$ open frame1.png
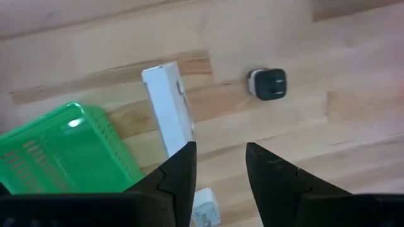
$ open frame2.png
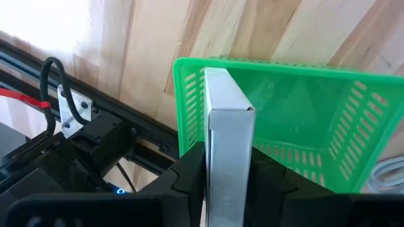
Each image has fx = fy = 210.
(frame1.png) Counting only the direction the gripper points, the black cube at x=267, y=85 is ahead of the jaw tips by 12cm.
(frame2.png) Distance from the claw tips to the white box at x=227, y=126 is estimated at 5cm.
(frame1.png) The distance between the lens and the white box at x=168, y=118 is 14cm.
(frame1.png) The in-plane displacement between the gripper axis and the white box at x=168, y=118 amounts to 3cm left and 0cm up.
